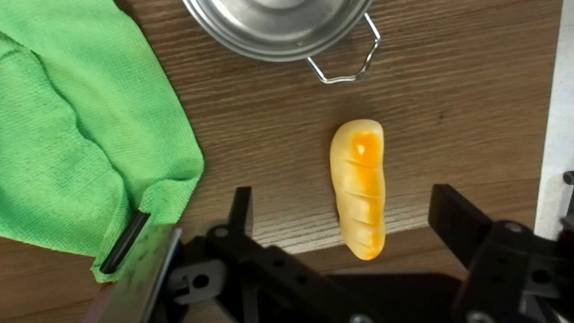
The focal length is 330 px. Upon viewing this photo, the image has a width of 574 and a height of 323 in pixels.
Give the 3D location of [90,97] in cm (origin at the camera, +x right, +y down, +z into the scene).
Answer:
(-11.8, -3.9, 19.7)

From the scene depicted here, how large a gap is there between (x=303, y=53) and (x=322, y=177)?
9.2 cm

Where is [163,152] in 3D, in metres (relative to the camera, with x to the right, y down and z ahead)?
(-0.079, -0.006, 0.209)

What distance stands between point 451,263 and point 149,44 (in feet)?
0.885

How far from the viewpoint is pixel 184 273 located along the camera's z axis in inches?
4.09

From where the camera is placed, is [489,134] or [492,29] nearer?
[492,29]

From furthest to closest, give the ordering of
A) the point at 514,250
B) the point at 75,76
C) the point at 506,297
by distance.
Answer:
1. the point at 75,76
2. the point at 514,250
3. the point at 506,297

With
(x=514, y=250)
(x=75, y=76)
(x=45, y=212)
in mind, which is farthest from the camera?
(x=45, y=212)

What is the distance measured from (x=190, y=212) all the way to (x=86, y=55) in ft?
0.387

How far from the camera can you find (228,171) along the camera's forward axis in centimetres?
22.6

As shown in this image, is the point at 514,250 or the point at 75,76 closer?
the point at 514,250

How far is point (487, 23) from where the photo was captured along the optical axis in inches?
7.55

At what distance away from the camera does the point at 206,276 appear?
112mm

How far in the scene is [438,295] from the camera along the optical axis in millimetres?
89

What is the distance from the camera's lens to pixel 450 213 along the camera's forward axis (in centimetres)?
14.5

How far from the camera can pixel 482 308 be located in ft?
0.241

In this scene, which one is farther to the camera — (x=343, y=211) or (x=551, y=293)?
(x=343, y=211)

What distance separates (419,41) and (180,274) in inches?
7.08

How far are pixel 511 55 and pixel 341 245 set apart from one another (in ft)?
0.555

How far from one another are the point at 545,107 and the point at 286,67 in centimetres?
17.0

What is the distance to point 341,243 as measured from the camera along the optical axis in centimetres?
25.4

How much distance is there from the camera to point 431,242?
256 millimetres

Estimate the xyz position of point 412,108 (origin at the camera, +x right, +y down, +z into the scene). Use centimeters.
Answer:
(8.0, -3.5, 21.1)
